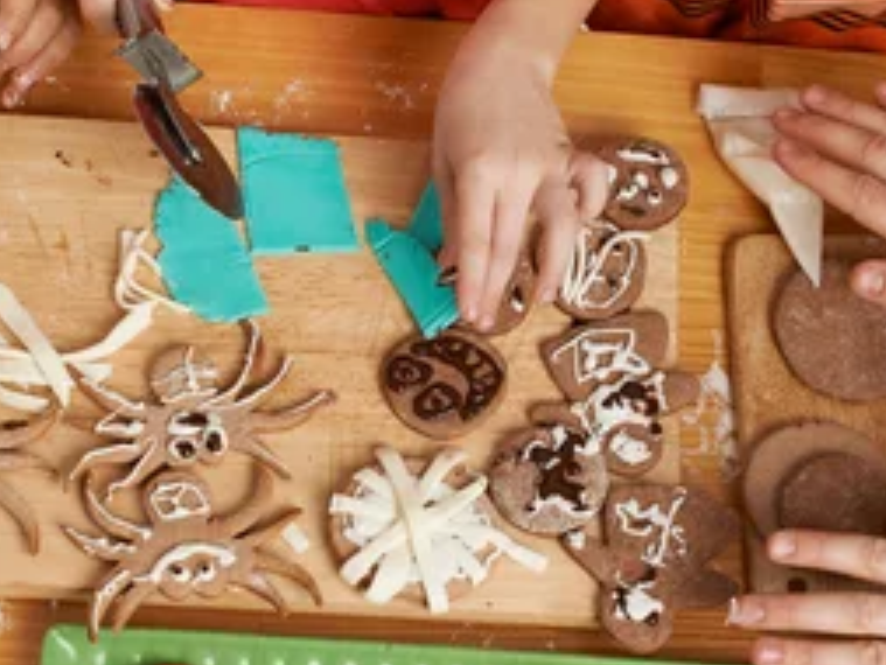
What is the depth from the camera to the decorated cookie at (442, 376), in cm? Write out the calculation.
Edge pixels: (379, 383), (505, 383)
Actual size across the view ≈ 6.9 cm
Size in the image = 505 - 379 = 126 px
Focal length ≈ 1650 px
Distance from the camera = focal length × actual size / size in the image = 1650 × 6.9 / 126 = 90.4 cm
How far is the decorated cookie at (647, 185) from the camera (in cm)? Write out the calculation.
Edge pixels: (642, 137), (642, 234)
Actual size across the view ≈ 5.6 cm
Size in the image = 234 - 137 = 97 px
Distance from the camera = focal length × actual size / size in the image = 1650 × 5.6 / 97 = 95.3 cm
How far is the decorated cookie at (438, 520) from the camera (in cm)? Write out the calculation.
Edge pixels: (334, 557), (545, 558)
Actual size across the view ≈ 11.3 cm
Size in the image = √((545 - 334)² + (558 - 557)²) = 211 px
Distance from the camera = focal length × actual size / size in the image = 1650 × 11.3 / 211 = 88.4 cm
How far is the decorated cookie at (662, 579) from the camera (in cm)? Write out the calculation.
Edge pixels: (563, 546), (739, 546)
Actual size across the view ≈ 9.5 cm
Size in the image = 739 - 563 = 176 px
Distance from the camera = focal length × actual size / size in the image = 1650 × 9.5 / 176 = 89.1 cm
